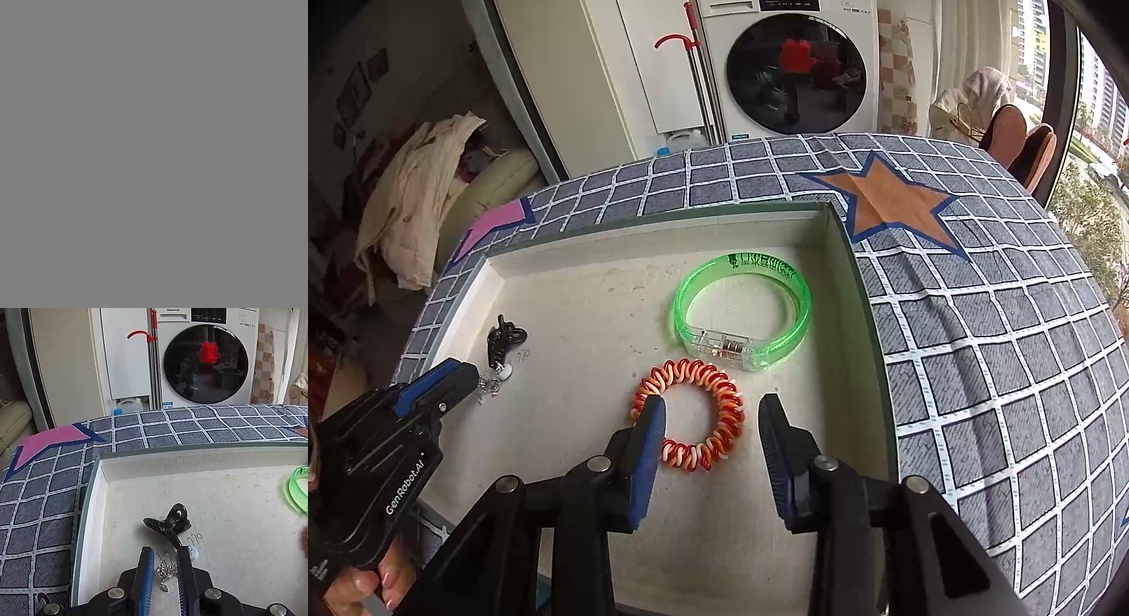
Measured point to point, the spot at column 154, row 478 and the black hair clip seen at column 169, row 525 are 7.8 cm apart.
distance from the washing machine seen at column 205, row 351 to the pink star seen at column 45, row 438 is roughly 102.1 cm
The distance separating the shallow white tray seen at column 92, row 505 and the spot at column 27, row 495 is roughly 12.6 cm.
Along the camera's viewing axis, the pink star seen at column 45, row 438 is 33.3 cm out.
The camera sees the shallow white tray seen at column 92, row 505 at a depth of 16.7 cm.
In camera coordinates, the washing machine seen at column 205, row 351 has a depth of 103.8 cm.
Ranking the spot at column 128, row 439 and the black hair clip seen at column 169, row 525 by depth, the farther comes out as the spot at column 128, row 439.
